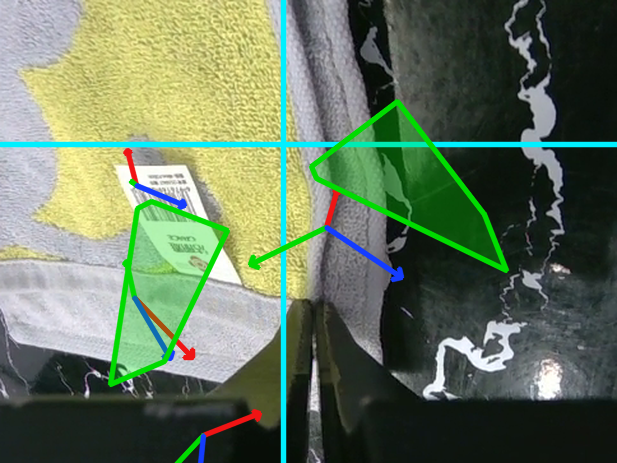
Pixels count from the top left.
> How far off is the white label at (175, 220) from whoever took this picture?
Maybe 0.167 metres.
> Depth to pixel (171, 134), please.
Somewhere near 0.150 metres.
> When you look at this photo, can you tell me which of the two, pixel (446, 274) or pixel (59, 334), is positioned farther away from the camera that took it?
Pixel (59, 334) is deeper.
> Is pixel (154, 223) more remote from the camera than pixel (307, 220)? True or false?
True.
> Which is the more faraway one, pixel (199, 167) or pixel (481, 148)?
Probably pixel (199, 167).
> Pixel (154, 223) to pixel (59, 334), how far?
They're about 0.124 metres apart.
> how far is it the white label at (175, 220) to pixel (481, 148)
I get 0.099 metres.
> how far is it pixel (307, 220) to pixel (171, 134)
Approximately 0.048 metres.
